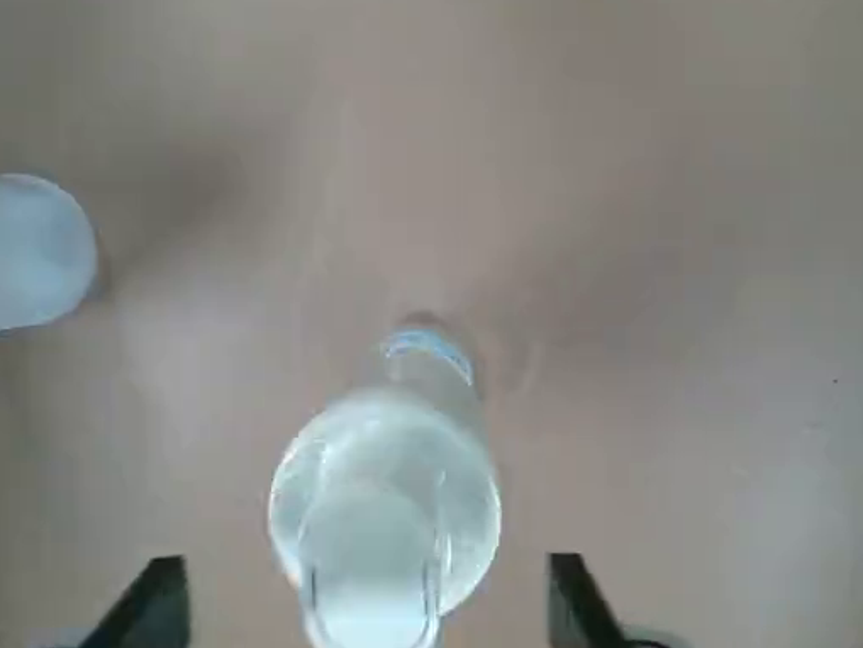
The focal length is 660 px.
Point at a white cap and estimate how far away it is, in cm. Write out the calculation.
Position in the image: (370, 591)
Opposite edges: (304, 583), (438, 583)
Span in pixels = 438 - 304 = 134 px
Physical span ≈ 3.2 cm
Depth = focal length × physical span / span in pixels = 660 × 3.2 / 134 = 15.8 cm
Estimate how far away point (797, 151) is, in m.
0.36
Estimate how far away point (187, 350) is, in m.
0.40
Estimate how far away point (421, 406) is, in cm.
21.2
